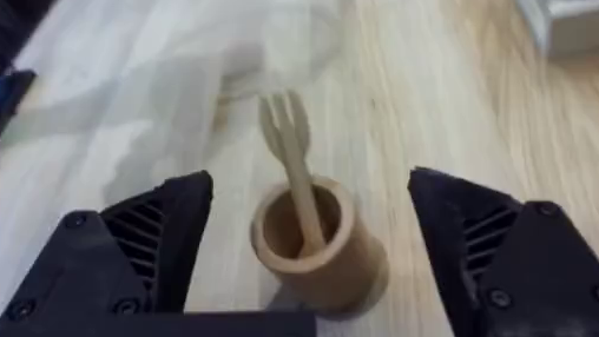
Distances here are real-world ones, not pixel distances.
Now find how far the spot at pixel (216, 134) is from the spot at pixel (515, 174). ~0.238 m
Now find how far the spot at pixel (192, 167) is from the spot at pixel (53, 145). ~0.194 m
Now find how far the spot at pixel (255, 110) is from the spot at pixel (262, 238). ~0.176 m
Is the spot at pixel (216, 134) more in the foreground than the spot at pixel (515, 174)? no
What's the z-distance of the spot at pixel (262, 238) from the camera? ~0.227 m
